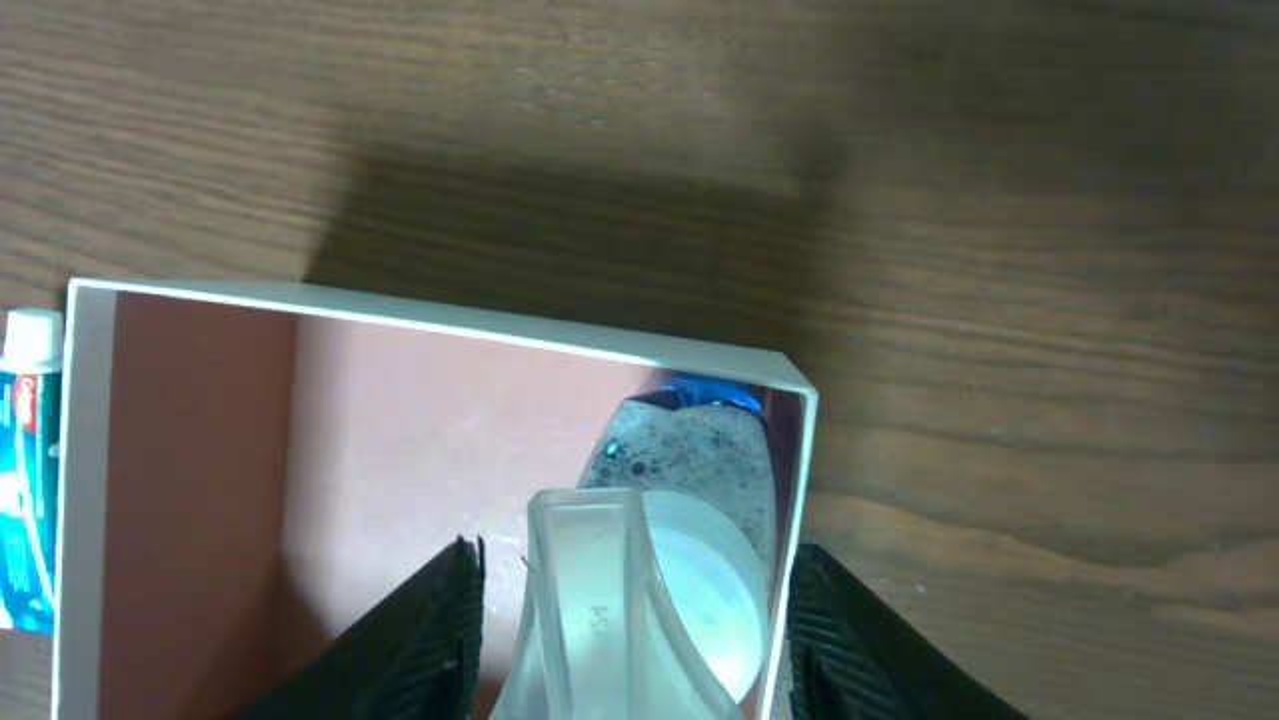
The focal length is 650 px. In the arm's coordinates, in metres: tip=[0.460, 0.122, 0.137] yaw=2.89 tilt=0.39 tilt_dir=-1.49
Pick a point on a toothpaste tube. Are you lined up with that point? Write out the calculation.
Toothpaste tube: at (32, 337)
Going straight down, the gripper lands at: (689, 430)
Offset right in the picture ~ -0.256 m
Offset up in the picture ~ 0.033 m
Picture right, in the arm's axes = (cos(yaw), sin(yaw)) = (cos(2.89), sin(2.89)) = (-0.969, 0.249)
Picture up, in the arm's axes = (-sin(yaw), cos(yaw)) = (-0.249, -0.969)
Move = offset right * picture right + offset up * picture up = -0.256 * (-0.969, 0.249) + 0.033 * (-0.249, -0.969) = (0.240, -0.096) m
Goal = tip + move = (0.460, 0.122) + (0.240, -0.096) = (0.700, 0.026) m
Length of the move = sqrt(0.240**2 + (-0.096)**2) = 0.258 m
Lined up (within 0.02 m)? 0.258 >= 0.02, so no
